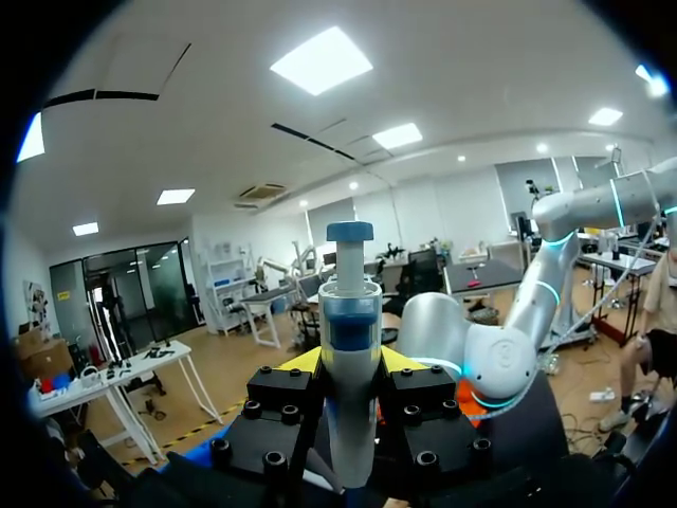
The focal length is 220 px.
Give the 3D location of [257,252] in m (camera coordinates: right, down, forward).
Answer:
(-2.219, -0.306, 5.134)

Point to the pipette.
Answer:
[350, 318]

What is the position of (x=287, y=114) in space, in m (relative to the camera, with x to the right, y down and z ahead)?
(-0.607, -1.474, 1.784)

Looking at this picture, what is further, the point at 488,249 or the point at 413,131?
the point at 488,249

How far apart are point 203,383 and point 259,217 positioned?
425.4 centimetres

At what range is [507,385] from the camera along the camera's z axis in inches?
7.54

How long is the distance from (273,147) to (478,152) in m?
3.514

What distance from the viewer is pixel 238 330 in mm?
4076

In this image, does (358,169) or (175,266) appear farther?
(175,266)

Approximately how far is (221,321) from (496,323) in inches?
177.79

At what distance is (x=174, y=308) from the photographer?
430.3 cm

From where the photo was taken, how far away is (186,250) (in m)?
4.796

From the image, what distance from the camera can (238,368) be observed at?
2436mm

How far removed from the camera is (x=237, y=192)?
3562 millimetres

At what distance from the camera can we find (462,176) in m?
4.343

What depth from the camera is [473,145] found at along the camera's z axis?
2.904m

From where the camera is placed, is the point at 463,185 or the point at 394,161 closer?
the point at 394,161

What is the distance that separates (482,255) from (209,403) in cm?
379.7
